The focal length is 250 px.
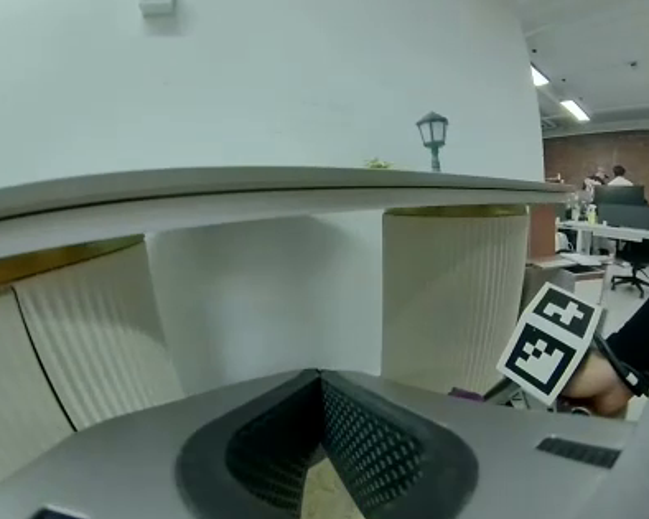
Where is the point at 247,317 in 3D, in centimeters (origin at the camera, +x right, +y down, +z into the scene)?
(-21.0, 16.0, 66.1)

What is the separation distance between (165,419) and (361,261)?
2.376ft

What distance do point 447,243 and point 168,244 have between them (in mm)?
598

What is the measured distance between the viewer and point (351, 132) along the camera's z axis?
2.149ft

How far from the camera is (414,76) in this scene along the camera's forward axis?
2.273 ft

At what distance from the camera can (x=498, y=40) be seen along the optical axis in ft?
2.722

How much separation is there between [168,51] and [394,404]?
76.9cm

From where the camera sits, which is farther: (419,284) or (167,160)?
(167,160)

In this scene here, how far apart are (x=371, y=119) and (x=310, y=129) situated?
199 mm

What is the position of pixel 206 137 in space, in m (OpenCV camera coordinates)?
(-0.281, -0.289, 0.521)

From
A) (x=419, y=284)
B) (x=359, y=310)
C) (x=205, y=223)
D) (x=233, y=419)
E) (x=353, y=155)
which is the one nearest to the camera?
(x=233, y=419)

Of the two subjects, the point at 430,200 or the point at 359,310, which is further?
the point at 359,310

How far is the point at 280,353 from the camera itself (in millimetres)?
720

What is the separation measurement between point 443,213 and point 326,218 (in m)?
0.391

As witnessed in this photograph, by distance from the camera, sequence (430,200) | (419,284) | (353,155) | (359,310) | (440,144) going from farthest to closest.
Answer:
1. (359,310)
2. (353,155)
3. (440,144)
4. (419,284)
5. (430,200)

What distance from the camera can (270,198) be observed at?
13.3 cm

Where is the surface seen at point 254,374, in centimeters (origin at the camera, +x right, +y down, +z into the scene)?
(-20.9, 34.7, 69.9)

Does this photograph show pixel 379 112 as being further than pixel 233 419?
Yes

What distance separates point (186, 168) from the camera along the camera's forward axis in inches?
3.56

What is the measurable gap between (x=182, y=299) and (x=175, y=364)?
0.643 feet

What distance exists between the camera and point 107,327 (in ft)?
0.589

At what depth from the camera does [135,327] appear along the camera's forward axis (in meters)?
0.219

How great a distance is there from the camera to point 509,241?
0.336m
